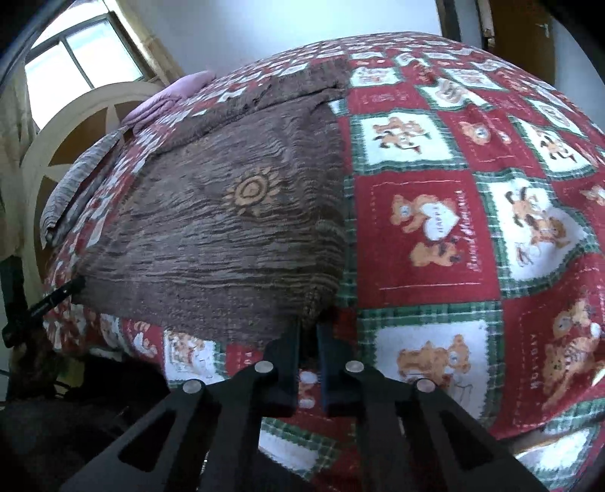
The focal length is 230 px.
The bed near column 427, row 231 lies at a distance from the surface at column 329, row 88 of about 24.6 cm.
The surface at column 473, row 374 and the surface at column 464, row 254 differ in depth, and the closer of them is the surface at column 473, row 374.
Of the surface at column 290, row 146 and the bed near column 427, row 231, the shallower in depth is the bed near column 427, row 231.
Looking at the surface at column 245, row 67 and the surface at column 169, row 382, the camera sits closer to the surface at column 169, row 382.
The surface at column 329, row 220 lies at roughly 14.5 cm from the camera.
Relative to the camera, the surface at column 329, row 88 sits at a depth of 24.7 cm.
distance from the surface at column 290, row 146 to the surface at column 245, row 67 is roughly 123.1 cm
